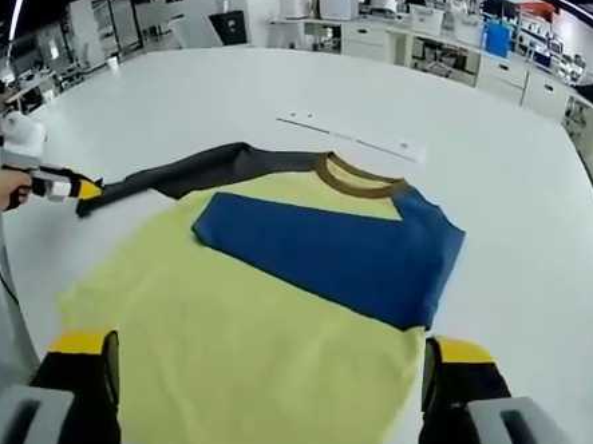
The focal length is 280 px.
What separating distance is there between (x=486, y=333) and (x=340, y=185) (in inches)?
10.45

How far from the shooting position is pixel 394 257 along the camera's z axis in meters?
0.292

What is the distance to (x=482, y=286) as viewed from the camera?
0.262 m

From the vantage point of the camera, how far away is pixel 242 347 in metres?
0.231

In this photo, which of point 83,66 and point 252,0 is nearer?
point 252,0

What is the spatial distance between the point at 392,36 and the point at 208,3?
75.15 inches

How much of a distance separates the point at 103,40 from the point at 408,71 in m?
6.270

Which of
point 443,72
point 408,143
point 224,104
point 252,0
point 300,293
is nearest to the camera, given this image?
point 300,293

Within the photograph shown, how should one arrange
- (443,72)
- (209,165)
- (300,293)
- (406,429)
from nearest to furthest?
(406,429) < (300,293) < (209,165) < (443,72)

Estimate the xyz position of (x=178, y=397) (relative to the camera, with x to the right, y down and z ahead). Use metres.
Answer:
(-0.096, 0.154, 0.193)

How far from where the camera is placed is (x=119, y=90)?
2.788 ft

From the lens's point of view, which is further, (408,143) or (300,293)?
(408,143)

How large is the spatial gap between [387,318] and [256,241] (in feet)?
0.535

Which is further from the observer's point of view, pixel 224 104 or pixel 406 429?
pixel 224 104

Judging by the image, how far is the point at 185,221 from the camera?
1.114ft

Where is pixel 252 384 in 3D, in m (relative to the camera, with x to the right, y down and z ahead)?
(-0.034, 0.137, 0.207)

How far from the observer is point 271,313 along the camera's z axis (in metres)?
0.256

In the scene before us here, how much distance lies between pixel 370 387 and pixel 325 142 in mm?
384

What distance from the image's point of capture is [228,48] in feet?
3.825

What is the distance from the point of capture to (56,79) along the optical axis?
3.492 metres

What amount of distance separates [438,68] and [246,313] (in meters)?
4.451

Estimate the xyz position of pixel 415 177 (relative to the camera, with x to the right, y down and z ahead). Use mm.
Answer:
(182, -65, 399)

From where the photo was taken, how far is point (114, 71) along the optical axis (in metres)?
1.205
